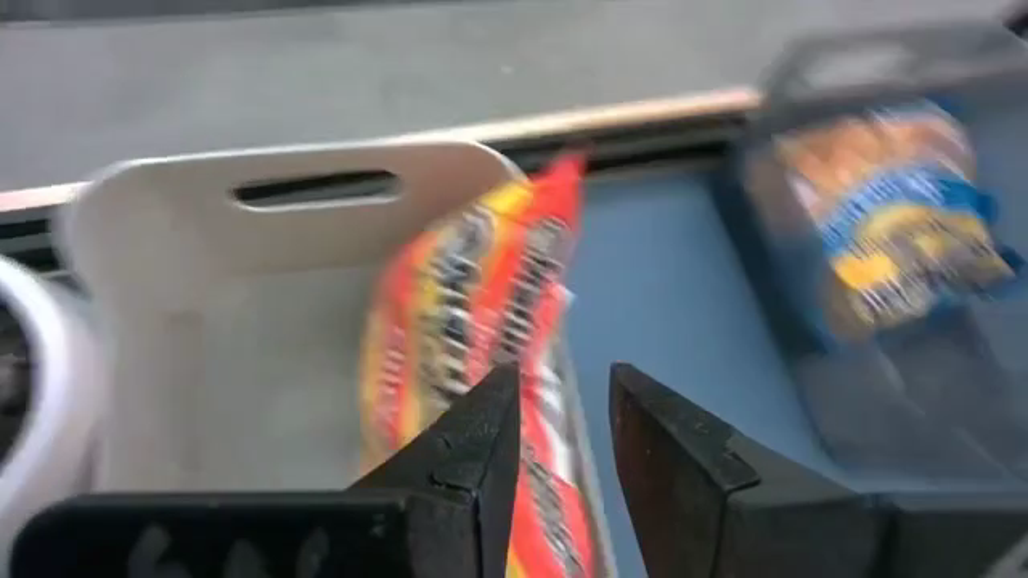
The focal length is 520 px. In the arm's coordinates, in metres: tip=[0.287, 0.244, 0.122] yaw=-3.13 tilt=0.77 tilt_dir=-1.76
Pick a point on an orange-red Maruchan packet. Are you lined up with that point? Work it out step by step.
Orange-red Maruchan packet: pixel (482, 305)
Where the gripper would land if lowered straight down: (533, 413)
Offset right in the image ~ -0.016 m
Offset up in the image ~ 0.026 m
Image right, in the arm's axes = (cos(yaw), sin(yaw)) = (cos(-3.13), sin(-3.13)) = (-1.000, -0.012)
Image up, in the arm's axes = (-sin(yaw), cos(yaw)) = (0.012, -1.000)
Move = offset right * image right + offset up * image up = -0.016 * (-1.000, -0.012) + 0.026 * (0.012, -1.000) = (0.016, -0.026) m
New position = tip + move = (0.287, 0.244) + (0.016, -0.026) = (0.303, 0.218) m
Length of the move = sqrt(0.016**2 + (-0.026)**2) = 0.031 m
Lined up (within 0.02 m)? 0.031 >= 0.02, so no
